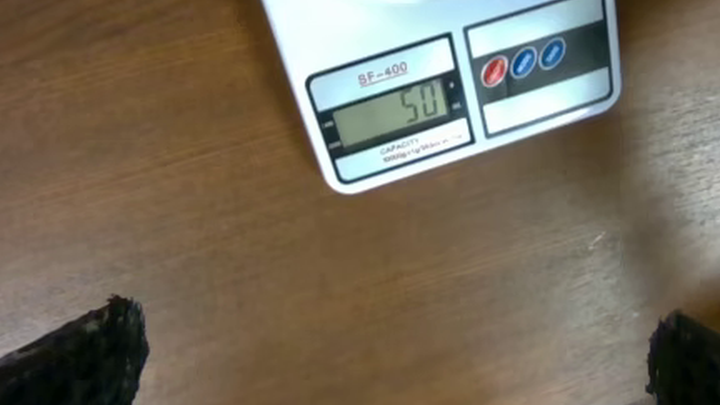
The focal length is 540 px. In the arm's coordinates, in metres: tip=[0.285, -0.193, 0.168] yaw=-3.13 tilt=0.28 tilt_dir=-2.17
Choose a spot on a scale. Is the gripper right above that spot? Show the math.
Scale: at (449, 60)
Where the gripper would land: (349, 143)
Gap right in the image ≈ 0.045 m
Gap up in the image ≈ 0.038 m
Image right, in the arm's axes = (cos(yaw), sin(yaw)) = (cos(-3.13), sin(-3.13)) = (-1.000, -0.012)
Image up, in the arm's axes = (-sin(yaw), cos(yaw)) = (0.012, -1.000)
Move = gap right · image right + gap up · image up = 0.045 · (-1.000, -0.012) + 0.038 · (0.012, -1.000) = (-0.045, -0.039) m
Target = tip + move = (0.285, -0.193) + (-0.045, -0.039) = (0.240, -0.232) m
Length of the move = √((-0.045)² + (-0.039)²) = 0.060 m
Lined up (within 0.02 m)? 0.060 ≥ 0.02, so no
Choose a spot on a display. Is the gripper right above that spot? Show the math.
Display: at (412, 105)
Where the gripper would land: (349, 143)
Gap right in the image ≈ 0.029 m
Gap up in the image ≈ 0.018 m
Image right, in the arm's axes = (cos(yaw), sin(yaw)) = (cos(-3.13), sin(-3.13)) = (-1.000, -0.012)
Image up, in the arm's axes = (-sin(yaw), cos(yaw)) = (0.012, -1.000)
Move = gap right · image right + gap up · image up = 0.029 · (-1.000, -0.012) + 0.018 · (0.012, -1.000) = (-0.029, -0.018) m
Target = tip + move = (0.285, -0.193) + (-0.029, -0.018) = (0.256, -0.211) m
Length of the move = √((-0.029)² + (-0.018)²) = 0.034 m
Lined up (within 0.02 m)? 0.034 ≥ 0.02, so no
